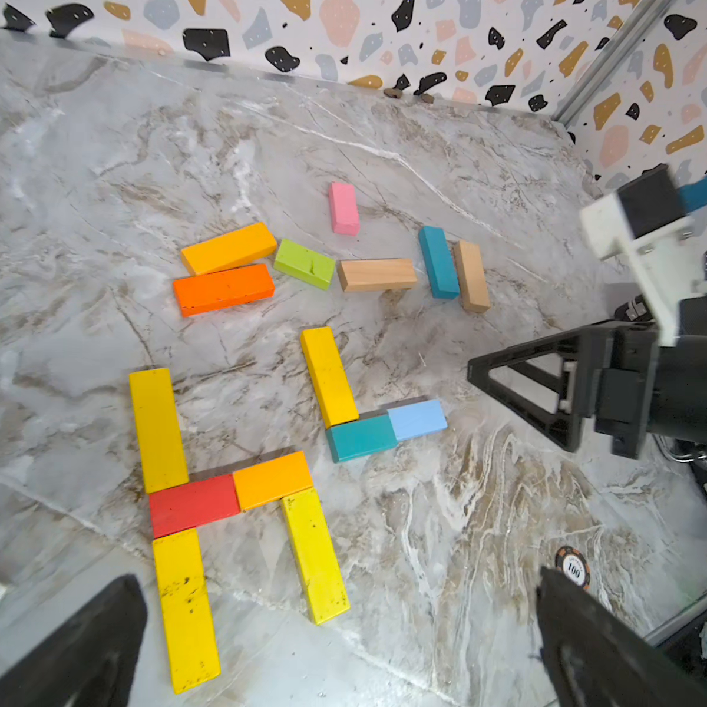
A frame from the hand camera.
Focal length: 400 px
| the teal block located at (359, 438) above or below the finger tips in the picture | above |
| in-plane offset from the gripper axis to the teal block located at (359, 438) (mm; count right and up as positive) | (19, -125) |
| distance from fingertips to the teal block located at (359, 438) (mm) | 261 |
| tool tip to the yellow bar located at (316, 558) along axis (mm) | 149 |
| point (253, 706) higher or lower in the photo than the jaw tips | lower |
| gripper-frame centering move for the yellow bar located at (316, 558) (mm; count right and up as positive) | (-17, -172) |
